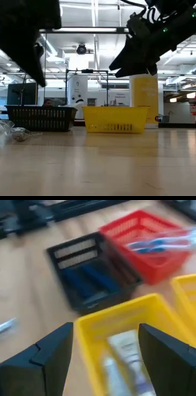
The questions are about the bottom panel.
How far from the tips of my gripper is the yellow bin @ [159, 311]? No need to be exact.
about 14 cm
